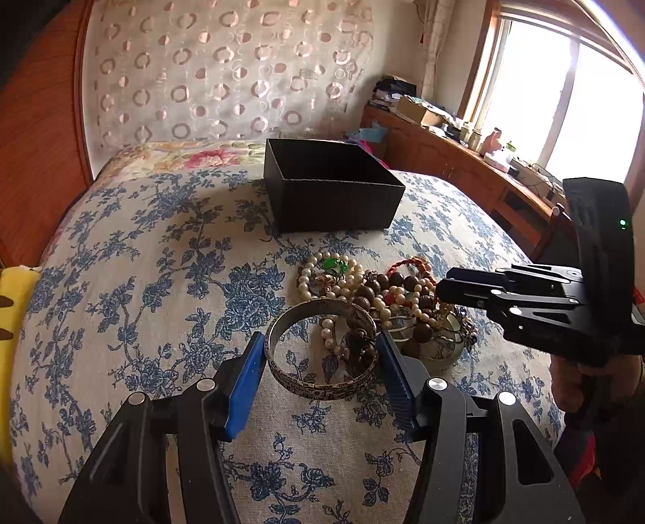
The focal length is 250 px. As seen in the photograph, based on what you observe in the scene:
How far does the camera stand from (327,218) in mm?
237

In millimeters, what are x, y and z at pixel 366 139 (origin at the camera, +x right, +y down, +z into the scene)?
(340, -1031, 1681)

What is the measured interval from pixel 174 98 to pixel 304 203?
198.9 centimetres

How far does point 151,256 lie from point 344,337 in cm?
17.9

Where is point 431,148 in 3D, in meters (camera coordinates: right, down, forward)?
(0.740, -0.848, 1.401)

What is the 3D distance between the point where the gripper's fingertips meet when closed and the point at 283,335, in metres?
0.04

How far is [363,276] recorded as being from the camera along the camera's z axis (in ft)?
0.63

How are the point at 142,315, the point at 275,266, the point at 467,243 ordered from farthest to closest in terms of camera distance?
the point at 467,243, the point at 275,266, the point at 142,315

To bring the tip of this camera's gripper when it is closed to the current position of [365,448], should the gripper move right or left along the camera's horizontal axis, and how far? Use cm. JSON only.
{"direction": "right", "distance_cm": 2.6}

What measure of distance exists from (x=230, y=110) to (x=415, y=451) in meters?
2.16

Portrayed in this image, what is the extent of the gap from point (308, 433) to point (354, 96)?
237.5 centimetres

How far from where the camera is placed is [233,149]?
1083 mm

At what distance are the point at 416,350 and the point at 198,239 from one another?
8.11 inches

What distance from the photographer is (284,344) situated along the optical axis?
15.7 cm

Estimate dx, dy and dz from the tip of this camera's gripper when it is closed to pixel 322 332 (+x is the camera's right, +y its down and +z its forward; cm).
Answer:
(0.0, 0.5, 3.5)

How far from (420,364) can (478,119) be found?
2252mm

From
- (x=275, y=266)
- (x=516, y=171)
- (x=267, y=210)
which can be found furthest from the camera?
(x=516, y=171)

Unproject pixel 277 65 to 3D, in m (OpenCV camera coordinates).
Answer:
(-0.347, -1.627, 1.395)

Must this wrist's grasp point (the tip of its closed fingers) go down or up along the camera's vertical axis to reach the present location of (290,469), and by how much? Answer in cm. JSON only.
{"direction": "down", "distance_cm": 7.0}

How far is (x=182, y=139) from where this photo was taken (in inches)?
61.23

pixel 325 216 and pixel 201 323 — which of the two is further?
pixel 325 216

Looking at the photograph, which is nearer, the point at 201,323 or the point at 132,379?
the point at 132,379

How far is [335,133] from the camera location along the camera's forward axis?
1.99 m

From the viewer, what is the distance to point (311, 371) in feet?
0.48

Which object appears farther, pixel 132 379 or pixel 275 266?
pixel 275 266

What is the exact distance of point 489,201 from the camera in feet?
3.66

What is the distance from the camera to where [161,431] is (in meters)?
0.06
